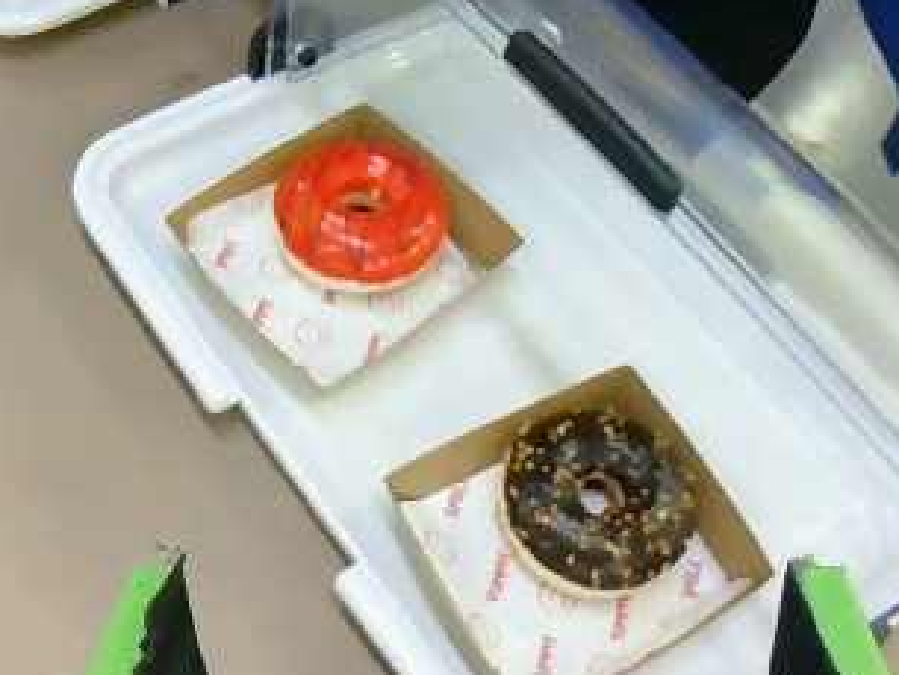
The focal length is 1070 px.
Would taping a card over the right half of the image leave the chocolate donut seen at (611, 549) mostly uncovered?
Answer: no
Reading the image from its left edge, does the red glazed donut seen at (361, 210) come later than the chocolate donut seen at (611, 549)?
Answer: no
